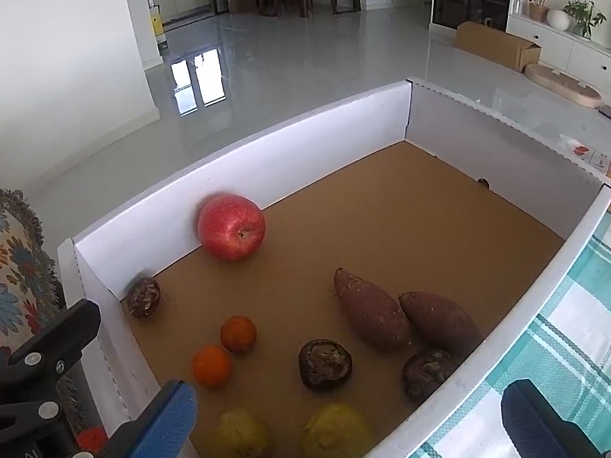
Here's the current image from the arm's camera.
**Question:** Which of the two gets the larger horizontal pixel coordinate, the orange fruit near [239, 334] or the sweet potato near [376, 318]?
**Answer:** the sweet potato

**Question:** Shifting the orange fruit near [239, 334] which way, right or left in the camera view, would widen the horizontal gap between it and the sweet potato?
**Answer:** left

